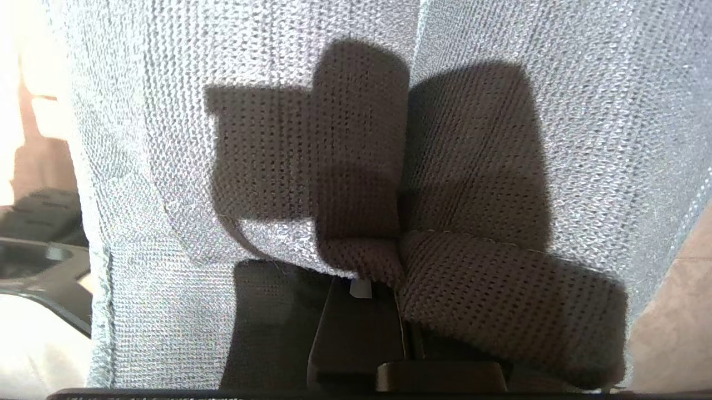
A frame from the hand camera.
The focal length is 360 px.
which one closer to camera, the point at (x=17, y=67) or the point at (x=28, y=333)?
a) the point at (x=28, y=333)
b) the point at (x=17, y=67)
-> a)
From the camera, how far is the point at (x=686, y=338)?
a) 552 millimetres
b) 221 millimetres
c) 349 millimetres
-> a)
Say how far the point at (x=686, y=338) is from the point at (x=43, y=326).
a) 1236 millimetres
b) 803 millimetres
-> b)
